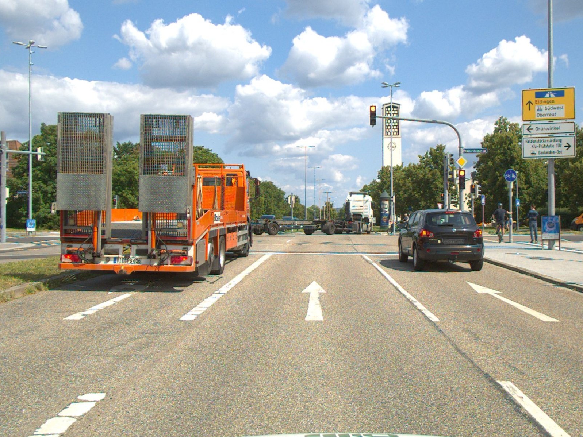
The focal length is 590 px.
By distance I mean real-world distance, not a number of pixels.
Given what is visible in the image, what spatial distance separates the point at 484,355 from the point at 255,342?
8.56 ft

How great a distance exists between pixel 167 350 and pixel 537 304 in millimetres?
6398

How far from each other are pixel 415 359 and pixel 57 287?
8251 millimetres

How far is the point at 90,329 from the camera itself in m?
7.75

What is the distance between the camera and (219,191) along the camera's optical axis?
770 inches

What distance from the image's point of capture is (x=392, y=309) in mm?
9289

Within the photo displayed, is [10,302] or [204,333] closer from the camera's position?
[204,333]

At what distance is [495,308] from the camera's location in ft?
30.8

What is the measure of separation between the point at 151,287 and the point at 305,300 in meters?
3.62

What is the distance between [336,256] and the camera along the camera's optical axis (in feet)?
67.2

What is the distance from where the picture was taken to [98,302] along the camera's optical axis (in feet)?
32.9

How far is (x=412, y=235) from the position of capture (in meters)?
15.1

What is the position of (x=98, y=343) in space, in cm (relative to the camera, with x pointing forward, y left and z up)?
(696, 224, -139)

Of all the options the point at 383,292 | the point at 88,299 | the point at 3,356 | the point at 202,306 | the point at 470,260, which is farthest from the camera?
the point at 470,260

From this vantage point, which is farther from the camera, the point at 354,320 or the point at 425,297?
the point at 425,297

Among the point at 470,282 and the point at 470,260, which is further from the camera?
the point at 470,260

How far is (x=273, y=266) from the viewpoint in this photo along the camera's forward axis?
16.7 m

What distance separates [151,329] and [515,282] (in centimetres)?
844

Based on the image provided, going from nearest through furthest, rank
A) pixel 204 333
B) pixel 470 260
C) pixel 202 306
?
pixel 204 333
pixel 202 306
pixel 470 260

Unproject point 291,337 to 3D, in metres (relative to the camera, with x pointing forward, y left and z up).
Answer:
(7.18, -0.01, -1.38)

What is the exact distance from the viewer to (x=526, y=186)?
2708 inches

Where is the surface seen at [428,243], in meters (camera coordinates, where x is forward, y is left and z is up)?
(14.83, -3.49, -0.60)

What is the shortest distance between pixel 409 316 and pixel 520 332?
1640mm
